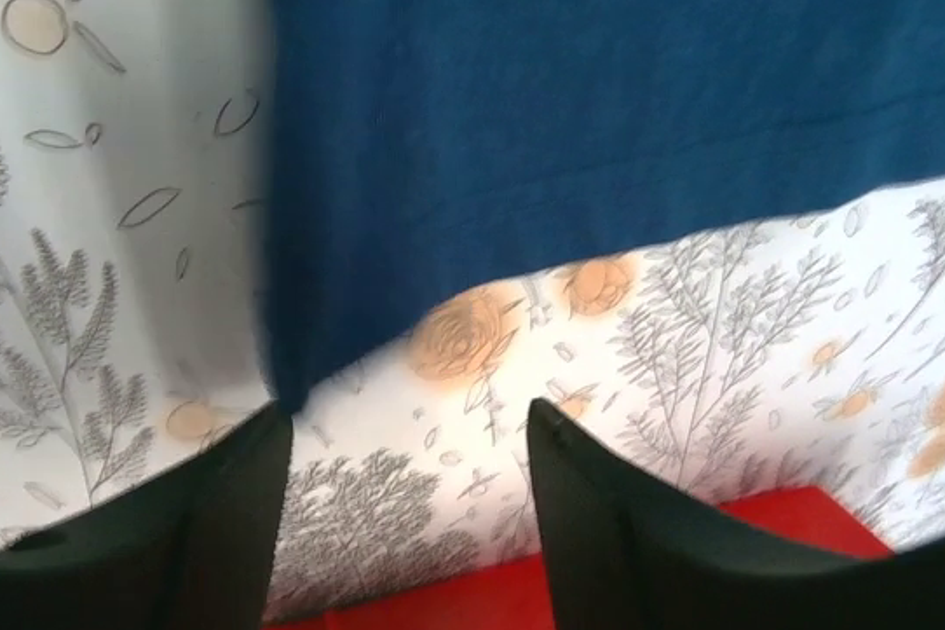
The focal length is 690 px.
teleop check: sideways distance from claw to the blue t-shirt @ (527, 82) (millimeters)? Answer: Right 24 mm.
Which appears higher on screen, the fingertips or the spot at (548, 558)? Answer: The fingertips.
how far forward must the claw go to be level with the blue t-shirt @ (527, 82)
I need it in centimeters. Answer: 4.3 cm.
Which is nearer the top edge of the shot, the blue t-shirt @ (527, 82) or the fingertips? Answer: The blue t-shirt @ (527, 82).
